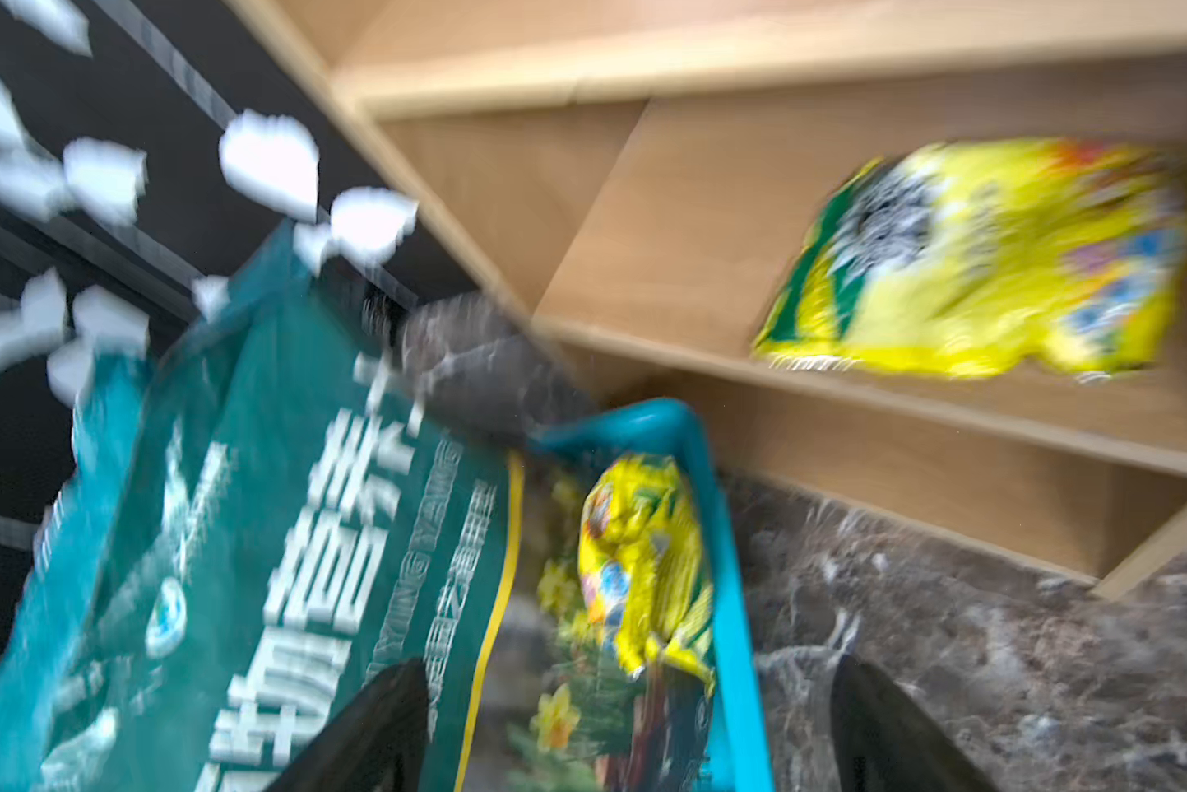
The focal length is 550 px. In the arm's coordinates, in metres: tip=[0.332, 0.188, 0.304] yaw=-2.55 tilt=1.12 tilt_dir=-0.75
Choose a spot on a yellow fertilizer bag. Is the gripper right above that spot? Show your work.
Yellow fertilizer bag: at (983, 253)
Going straight down, the gripper lands at: (838, 752)
Gap right in the picture: about 0.103 m
Gap up in the picture: about 0.138 m
Picture right, in the arm's axes = (cos(yaw), sin(yaw)) = (cos(-2.55), sin(-2.55)) = (-0.830, -0.558)
Picture up, in the arm's axes = (-sin(yaw), cos(yaw)) = (0.558, -0.830)
Move = gap right * picture right + gap up * picture up = 0.103 * (-0.830, -0.558) + 0.138 * (0.558, -0.830) = (-0.008, -0.172) m
Goal = tip + move = (0.332, 0.188) + (-0.008, -0.172) = (0.324, 0.016) m
Length of the move = sqrt((-0.008)^2 + (-0.172)^2) = 0.172 m
Lined up (within 0.02 m)? 0.172 >= 0.02, so no
